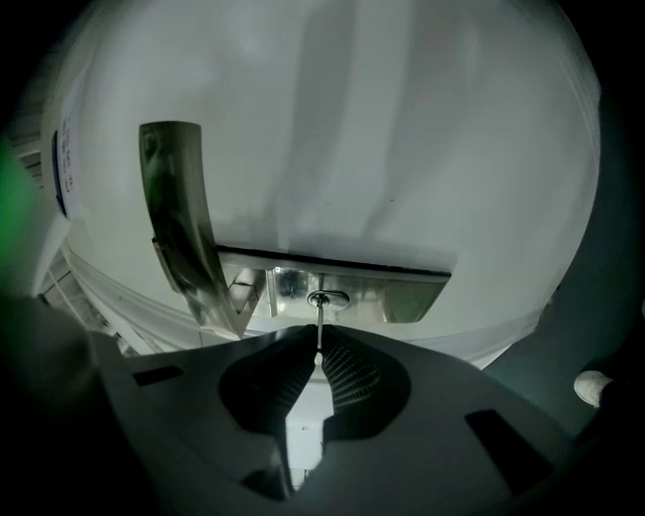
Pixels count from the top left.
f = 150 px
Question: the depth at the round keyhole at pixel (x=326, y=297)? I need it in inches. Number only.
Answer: 5.5

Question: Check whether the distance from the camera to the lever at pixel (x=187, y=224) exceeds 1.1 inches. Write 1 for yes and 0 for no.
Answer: 1

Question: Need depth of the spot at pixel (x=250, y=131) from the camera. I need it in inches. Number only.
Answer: 3.3

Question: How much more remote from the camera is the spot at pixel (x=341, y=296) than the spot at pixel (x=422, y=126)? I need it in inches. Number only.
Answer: 2.4

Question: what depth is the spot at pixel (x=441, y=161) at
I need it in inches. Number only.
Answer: 3.5

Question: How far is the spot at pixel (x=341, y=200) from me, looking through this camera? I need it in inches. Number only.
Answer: 4.3

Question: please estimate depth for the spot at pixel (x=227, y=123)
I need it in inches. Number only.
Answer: 3.1

